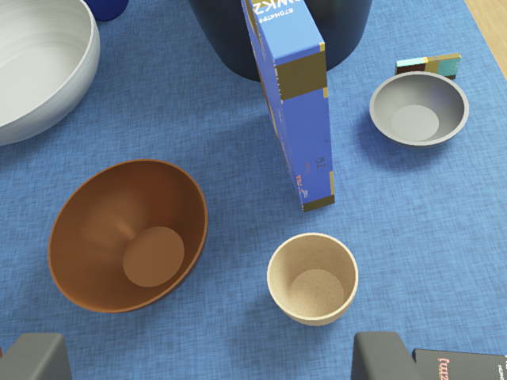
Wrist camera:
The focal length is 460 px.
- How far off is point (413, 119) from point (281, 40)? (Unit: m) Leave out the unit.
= 0.249
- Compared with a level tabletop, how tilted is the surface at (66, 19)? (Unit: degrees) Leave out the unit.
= 54
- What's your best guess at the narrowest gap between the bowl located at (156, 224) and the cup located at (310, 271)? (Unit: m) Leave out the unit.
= 0.057
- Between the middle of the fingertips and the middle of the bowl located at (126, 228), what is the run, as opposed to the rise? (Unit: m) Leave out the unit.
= 0.216
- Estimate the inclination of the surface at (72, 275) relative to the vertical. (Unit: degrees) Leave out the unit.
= 27
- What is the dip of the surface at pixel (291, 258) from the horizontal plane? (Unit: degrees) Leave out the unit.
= 80
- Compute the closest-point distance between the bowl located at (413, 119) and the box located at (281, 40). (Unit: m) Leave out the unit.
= 0.061
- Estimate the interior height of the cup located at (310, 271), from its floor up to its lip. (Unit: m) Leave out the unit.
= 0.055
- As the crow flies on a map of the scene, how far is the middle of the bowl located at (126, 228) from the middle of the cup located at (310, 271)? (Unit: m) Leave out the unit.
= 0.166
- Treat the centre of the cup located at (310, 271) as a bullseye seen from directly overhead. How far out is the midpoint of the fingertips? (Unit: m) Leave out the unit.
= 0.107
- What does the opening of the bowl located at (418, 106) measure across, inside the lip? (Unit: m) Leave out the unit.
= 0.086
